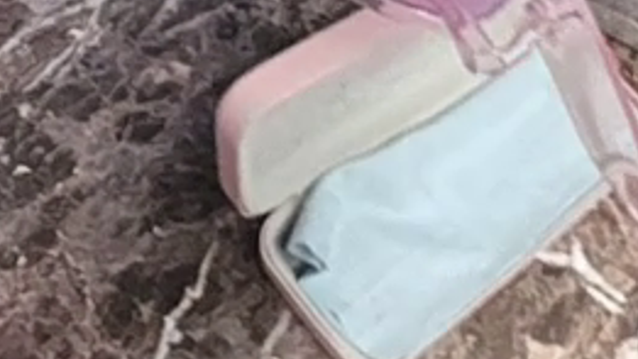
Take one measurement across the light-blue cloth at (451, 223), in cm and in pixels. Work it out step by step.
Real span ≈ 6.6 cm
Edges: (390, 143), (499, 287)
Apparent span = √((499 - 390)² + (287 - 143)²) = 181 px
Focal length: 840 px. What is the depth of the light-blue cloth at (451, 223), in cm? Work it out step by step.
Distance from the camera = focal length · real span / apparent span = 840 · 6.6 / 181 = 30.6 cm
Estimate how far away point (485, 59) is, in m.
0.22
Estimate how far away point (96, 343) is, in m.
0.26
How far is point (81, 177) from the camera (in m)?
0.29
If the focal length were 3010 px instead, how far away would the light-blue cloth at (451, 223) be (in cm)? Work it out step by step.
Distance from the camera = focal length · real span / apparent span = 3010 · 6.6 / 181 = 109.8 cm
